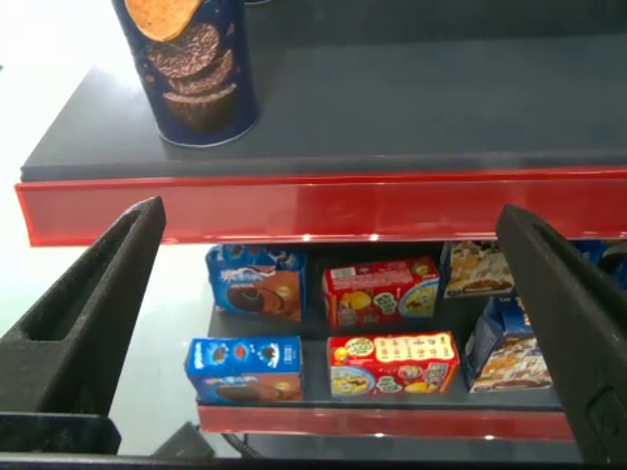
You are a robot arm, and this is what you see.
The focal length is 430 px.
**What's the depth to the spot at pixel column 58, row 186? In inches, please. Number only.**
9.4

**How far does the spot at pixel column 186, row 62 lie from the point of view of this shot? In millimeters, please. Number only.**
211

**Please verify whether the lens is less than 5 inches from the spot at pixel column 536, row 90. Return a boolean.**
False

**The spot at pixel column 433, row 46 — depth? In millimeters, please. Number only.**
318

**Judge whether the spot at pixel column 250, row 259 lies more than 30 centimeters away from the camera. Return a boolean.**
True

